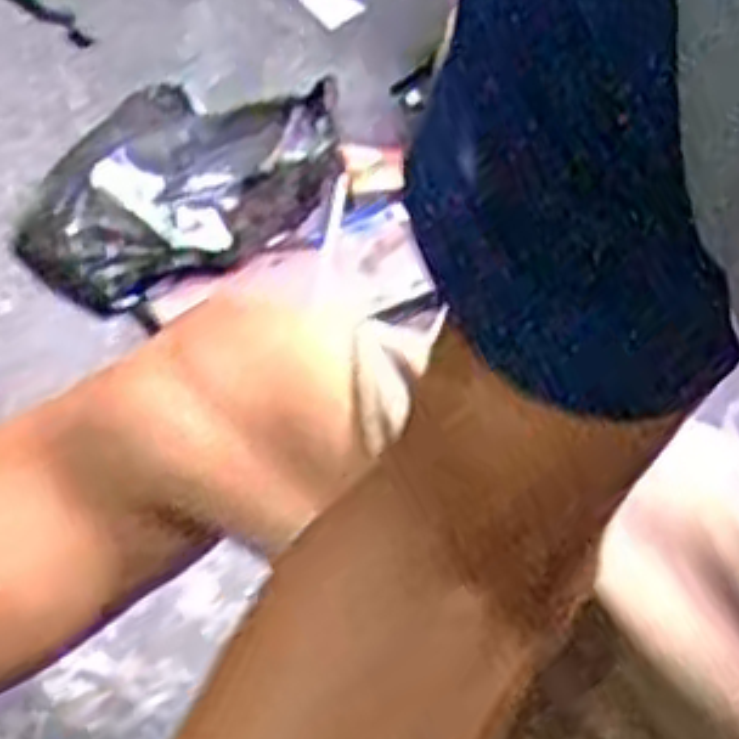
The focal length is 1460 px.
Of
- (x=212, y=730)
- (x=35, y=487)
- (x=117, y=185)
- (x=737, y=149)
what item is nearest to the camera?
(x=737, y=149)

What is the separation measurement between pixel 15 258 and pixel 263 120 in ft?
0.611

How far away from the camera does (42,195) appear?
984 mm

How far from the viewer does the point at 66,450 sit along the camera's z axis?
23.17 inches

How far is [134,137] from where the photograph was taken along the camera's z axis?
37.53 inches

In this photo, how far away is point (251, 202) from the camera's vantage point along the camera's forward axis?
3.130 ft

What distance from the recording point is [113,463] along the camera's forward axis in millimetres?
585

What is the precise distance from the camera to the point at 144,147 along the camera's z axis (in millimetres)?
943

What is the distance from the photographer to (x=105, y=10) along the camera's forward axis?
112.7cm

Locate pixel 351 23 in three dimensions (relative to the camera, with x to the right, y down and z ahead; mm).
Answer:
(-15, -285, 1187)

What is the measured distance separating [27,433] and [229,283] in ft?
1.197

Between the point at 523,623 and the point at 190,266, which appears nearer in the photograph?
the point at 523,623

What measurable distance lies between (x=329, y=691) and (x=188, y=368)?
20.7cm

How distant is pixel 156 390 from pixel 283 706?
0.669ft

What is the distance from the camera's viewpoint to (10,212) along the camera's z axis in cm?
98.1

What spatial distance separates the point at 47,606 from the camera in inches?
22.94

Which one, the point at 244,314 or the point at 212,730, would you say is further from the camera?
the point at 244,314

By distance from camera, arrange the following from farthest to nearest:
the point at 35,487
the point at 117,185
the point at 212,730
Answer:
1. the point at 117,185
2. the point at 35,487
3. the point at 212,730

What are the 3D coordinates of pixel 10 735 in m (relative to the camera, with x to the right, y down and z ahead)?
(-0.169, 0.172, 0.694)

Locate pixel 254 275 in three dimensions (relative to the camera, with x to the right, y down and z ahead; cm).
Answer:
(-7.6, -6.2, 96.1)

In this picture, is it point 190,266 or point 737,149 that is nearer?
point 737,149

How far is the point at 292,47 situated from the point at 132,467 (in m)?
0.640

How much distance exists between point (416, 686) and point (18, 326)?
1.848 feet
